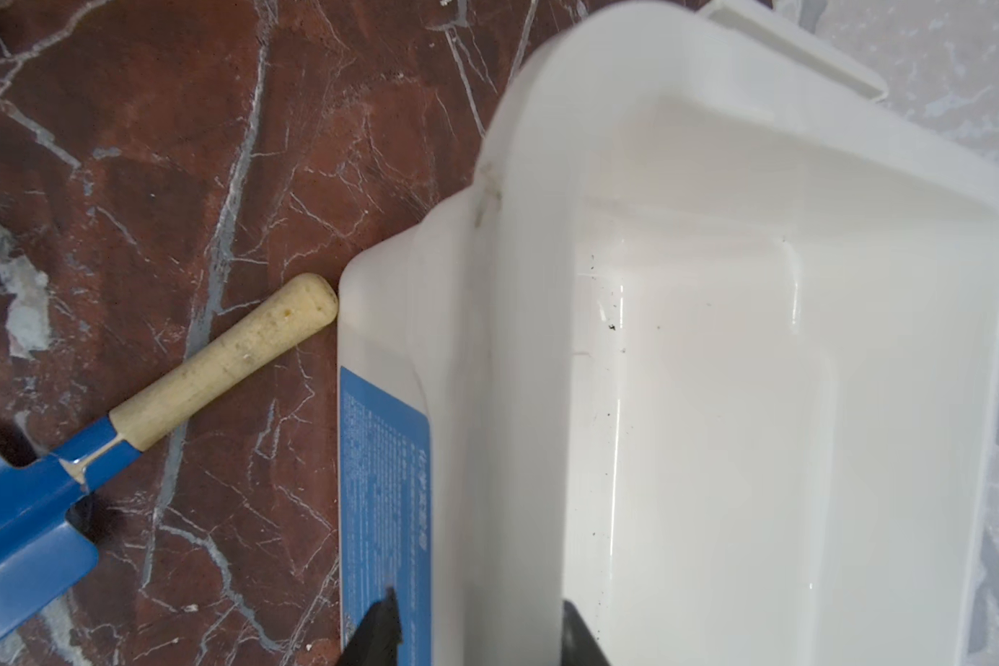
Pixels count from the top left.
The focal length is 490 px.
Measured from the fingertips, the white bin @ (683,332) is 0.234 metres away.
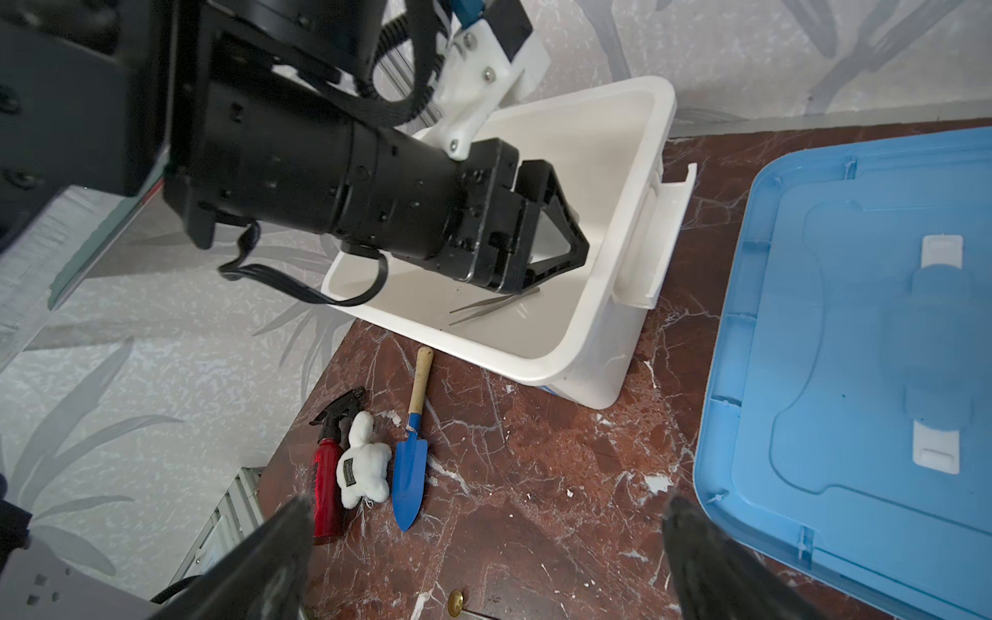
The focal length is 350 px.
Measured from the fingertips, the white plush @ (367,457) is 0.388 metres away.
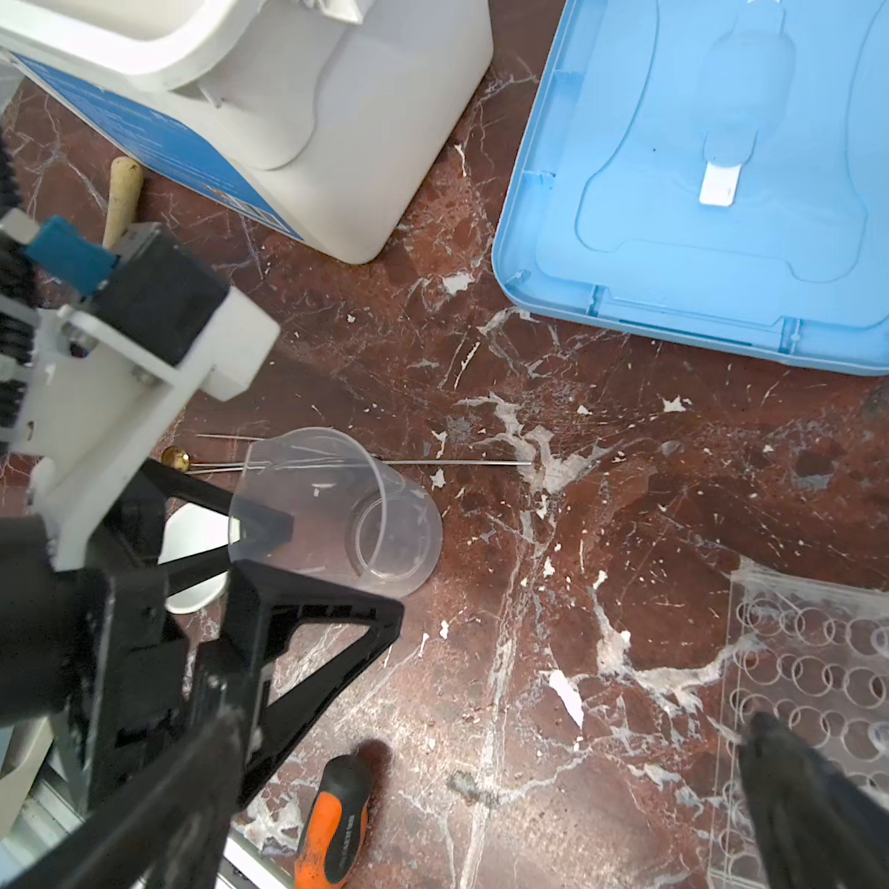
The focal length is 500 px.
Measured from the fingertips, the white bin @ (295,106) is 0.259 metres away.
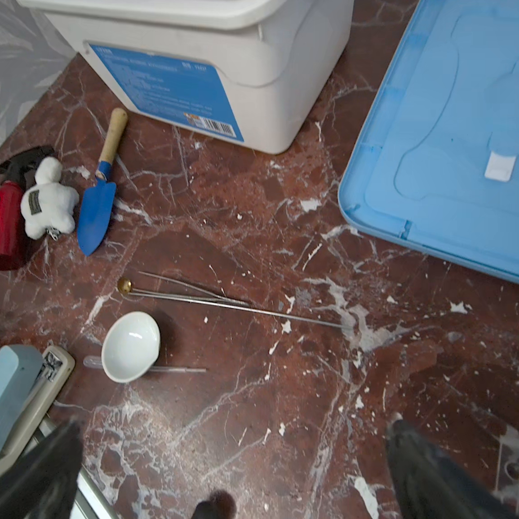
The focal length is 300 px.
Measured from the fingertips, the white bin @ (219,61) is 0.256 metres away.
